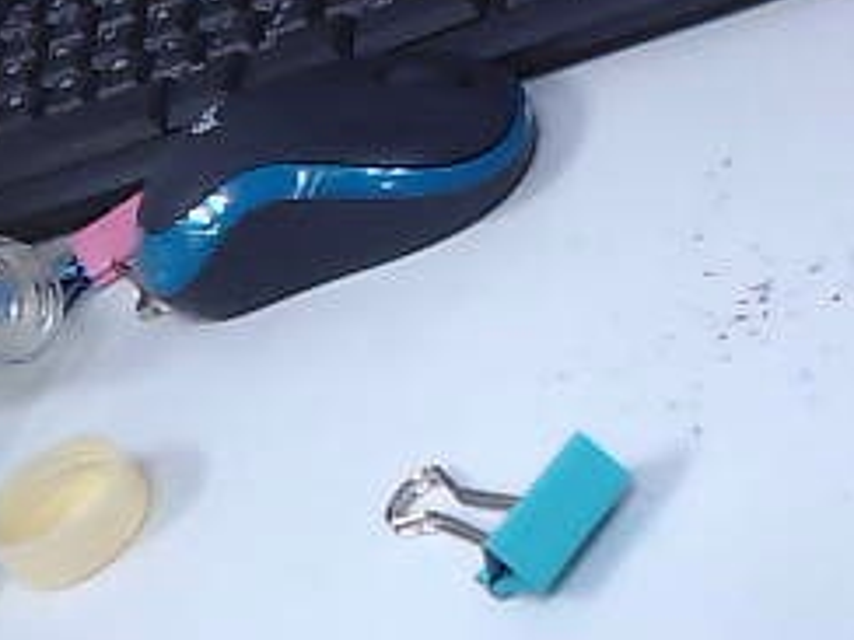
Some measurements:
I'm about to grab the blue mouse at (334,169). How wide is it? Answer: 46 millimeters.
